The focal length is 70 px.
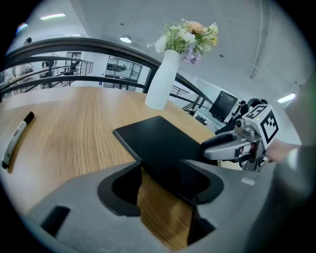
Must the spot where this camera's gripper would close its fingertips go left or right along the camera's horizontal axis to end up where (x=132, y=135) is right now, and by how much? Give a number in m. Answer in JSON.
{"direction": "left", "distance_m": 0.054}

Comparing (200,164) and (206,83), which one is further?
(206,83)

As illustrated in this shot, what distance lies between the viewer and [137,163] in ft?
0.27

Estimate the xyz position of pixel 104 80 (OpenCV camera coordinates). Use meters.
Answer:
(-0.379, -0.299, 0.391)

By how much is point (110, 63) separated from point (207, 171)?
675.2cm

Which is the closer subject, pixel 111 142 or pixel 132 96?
pixel 111 142

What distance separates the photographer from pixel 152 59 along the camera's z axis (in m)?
0.44

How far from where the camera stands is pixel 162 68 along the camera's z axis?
243 mm

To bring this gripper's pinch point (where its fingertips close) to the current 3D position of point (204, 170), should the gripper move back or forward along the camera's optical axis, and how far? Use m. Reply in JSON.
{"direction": "back", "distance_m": 0.055}

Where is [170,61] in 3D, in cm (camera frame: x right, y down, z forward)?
(3.9, -23.4, 22.3)

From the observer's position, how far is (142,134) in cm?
12.6

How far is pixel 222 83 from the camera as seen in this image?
2880mm

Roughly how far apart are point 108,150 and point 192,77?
541.9cm

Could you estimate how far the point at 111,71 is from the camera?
4.32 meters

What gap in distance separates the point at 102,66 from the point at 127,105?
21.079 feet

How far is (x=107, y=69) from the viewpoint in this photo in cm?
396.7

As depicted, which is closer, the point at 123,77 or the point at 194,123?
the point at 194,123

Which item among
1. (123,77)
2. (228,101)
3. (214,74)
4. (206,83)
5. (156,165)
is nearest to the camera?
(156,165)

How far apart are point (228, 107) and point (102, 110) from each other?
1550mm

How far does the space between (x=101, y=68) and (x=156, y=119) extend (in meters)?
6.68

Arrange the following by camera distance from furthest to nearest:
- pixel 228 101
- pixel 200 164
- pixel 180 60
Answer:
pixel 228 101 → pixel 180 60 → pixel 200 164

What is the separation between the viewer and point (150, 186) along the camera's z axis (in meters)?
0.09

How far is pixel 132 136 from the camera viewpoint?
11.8 centimetres

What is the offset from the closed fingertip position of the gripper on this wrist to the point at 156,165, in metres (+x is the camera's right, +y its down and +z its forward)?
(-0.013, 0.005, -0.009)

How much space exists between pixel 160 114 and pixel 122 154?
0.21 metres

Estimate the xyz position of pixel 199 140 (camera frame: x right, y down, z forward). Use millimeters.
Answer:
(138, 56, 241)

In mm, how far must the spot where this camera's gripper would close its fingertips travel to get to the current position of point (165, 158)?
1
